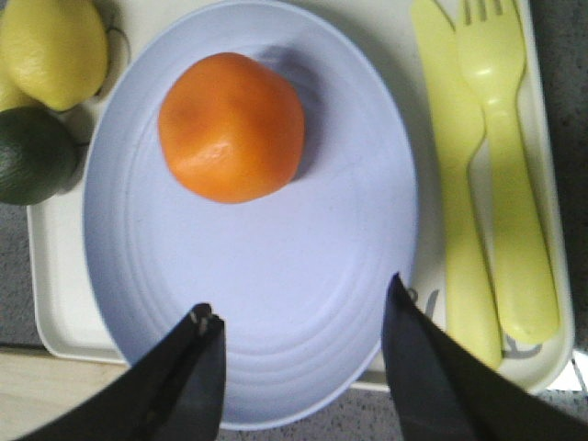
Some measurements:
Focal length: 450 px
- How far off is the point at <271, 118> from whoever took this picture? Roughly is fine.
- 19 cm.
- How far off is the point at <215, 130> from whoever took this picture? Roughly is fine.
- 19 cm.
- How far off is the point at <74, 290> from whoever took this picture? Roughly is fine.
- 35 cm.
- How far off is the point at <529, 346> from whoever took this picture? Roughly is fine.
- 18 cm.
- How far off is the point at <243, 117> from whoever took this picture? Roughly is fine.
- 19 cm.
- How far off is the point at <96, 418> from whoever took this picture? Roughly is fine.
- 7 cm.
